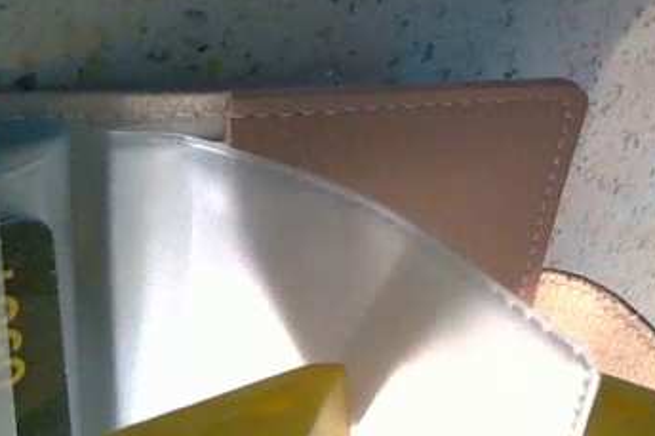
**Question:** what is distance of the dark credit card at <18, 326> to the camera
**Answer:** 7.7 cm

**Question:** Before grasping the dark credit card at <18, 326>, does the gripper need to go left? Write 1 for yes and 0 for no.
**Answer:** 1

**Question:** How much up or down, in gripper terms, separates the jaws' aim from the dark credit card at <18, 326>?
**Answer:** Up by 1.9 cm

